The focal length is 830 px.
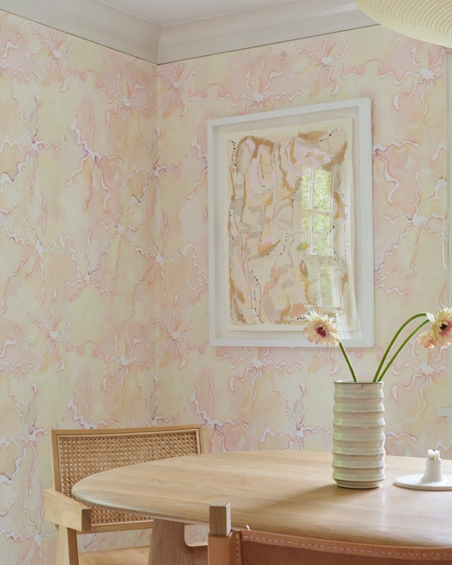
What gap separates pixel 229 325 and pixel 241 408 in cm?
37

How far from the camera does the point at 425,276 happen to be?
10.6ft

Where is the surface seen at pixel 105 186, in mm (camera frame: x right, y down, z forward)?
(-531, -421, 3669)

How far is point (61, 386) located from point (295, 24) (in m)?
1.83

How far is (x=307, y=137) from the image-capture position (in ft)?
11.5

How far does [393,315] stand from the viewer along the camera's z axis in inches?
130

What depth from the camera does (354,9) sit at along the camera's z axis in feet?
11.2

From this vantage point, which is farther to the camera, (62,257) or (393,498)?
(62,257)

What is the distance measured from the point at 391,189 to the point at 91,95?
4.43 feet

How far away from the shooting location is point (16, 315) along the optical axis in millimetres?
3227

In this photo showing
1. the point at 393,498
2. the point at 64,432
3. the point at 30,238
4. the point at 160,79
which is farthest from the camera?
the point at 160,79

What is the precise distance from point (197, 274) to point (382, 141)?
40.8 inches

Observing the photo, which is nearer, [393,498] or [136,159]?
[393,498]

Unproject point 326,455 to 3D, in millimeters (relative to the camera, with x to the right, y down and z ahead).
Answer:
(312, 536, 2540)

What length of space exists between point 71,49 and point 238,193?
0.93 m

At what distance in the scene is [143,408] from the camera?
12.5 feet

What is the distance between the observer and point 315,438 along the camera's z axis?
3.44 meters

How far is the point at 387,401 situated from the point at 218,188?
1.22 metres

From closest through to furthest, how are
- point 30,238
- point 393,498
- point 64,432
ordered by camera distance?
point 393,498, point 64,432, point 30,238

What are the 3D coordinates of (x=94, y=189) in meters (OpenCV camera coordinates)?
(-0.57, -0.40, 3.61)

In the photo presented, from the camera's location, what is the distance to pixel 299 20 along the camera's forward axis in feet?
11.7

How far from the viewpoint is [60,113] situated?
137 inches

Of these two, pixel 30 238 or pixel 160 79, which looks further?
pixel 160 79
